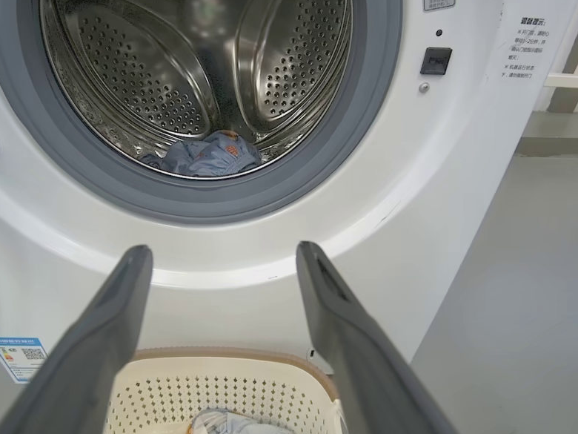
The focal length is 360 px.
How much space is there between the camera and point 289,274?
0.432m

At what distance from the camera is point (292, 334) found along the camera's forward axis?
1.663 feet

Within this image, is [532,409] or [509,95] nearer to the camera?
[509,95]

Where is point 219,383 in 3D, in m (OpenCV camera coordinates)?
(-0.092, 0.218, 0.483)

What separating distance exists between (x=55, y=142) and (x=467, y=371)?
678mm

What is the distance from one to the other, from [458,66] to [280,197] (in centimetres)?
20.0

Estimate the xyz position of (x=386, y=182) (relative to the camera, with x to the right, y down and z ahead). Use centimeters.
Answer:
(9.9, -3.6, 39.6)

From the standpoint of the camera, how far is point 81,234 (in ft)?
1.210

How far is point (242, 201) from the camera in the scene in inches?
15.03

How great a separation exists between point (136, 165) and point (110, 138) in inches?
1.85

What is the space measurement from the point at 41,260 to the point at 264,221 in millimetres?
246

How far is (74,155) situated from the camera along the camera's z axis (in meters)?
0.316

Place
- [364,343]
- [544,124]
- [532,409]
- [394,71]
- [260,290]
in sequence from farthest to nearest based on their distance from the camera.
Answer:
[544,124], [532,409], [260,290], [394,71], [364,343]

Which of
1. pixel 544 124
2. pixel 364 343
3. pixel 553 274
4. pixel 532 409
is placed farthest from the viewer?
pixel 544 124

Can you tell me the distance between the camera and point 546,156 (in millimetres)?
1312

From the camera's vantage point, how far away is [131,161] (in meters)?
0.408

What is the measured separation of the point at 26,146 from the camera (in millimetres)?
299

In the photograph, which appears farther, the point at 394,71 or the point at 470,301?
the point at 470,301

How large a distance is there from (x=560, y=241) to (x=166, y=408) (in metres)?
0.942

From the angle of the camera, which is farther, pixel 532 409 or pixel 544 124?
pixel 544 124

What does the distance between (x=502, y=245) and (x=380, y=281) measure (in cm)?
58.1

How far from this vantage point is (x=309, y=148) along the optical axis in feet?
1.257

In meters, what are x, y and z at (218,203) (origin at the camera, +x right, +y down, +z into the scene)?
(-0.076, -0.014, 0.380)
